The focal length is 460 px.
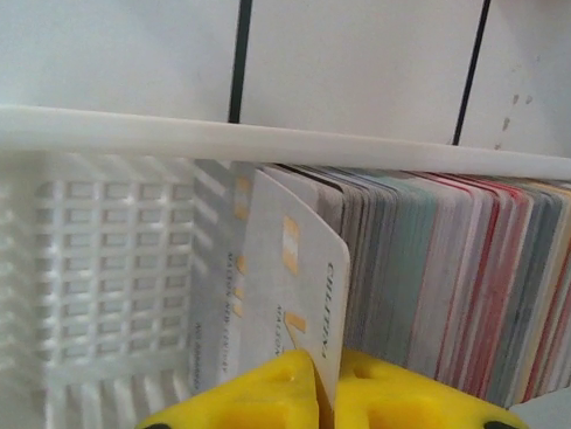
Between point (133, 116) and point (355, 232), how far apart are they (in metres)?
0.054

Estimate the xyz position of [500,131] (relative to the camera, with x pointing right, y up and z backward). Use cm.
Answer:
(9.7, 3.7, -20.1)

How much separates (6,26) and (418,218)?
0.110 m

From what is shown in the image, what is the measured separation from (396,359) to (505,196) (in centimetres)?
5.6

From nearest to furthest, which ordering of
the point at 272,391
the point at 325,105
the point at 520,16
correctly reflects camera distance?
the point at 272,391 < the point at 325,105 < the point at 520,16

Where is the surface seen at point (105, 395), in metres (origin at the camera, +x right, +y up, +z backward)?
(-0.057, -0.058, -0.151)

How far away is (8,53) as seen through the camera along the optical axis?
0.115 metres

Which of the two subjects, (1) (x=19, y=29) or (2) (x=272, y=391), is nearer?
(2) (x=272, y=391)

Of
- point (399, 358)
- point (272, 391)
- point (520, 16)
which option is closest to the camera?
point (272, 391)

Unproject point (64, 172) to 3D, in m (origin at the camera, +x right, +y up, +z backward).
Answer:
(-0.059, 0.011, -0.127)

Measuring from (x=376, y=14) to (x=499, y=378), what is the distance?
13.4cm

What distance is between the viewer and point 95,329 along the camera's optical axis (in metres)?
0.144

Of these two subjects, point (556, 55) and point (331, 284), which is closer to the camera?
point (331, 284)

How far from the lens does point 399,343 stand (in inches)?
5.00

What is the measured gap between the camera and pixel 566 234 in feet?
0.495

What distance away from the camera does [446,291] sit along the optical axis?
5.10 inches

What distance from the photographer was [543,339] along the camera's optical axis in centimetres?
16.5

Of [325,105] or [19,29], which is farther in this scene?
[325,105]

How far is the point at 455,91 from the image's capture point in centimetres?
18.2

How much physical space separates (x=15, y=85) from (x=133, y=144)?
0.047 m

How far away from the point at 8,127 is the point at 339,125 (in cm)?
10.6

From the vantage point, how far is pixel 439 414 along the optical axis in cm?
6.6

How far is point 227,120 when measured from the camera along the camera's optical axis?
0.144 metres
